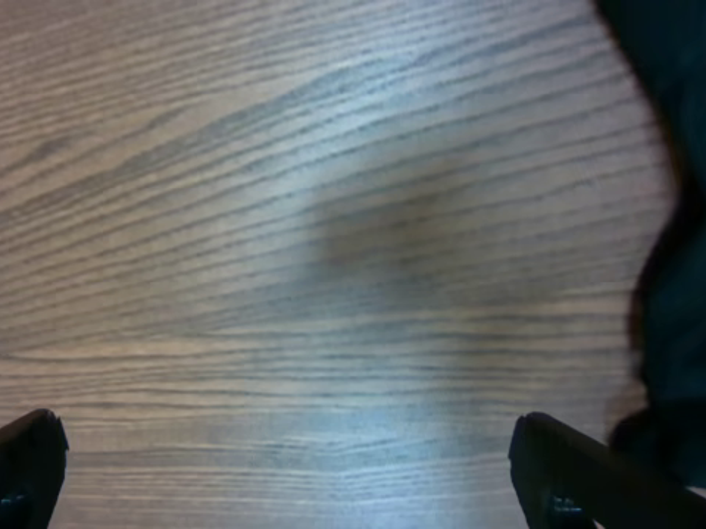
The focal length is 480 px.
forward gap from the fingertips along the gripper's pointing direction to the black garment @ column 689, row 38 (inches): 5.1
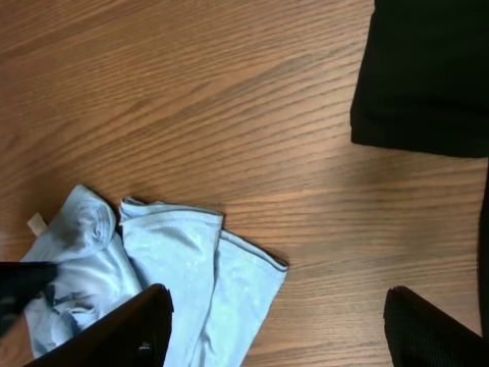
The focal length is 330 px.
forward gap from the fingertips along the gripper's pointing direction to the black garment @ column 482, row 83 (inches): 7.5
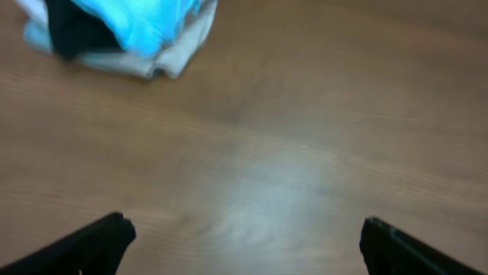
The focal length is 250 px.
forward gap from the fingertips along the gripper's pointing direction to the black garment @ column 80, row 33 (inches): 13.0
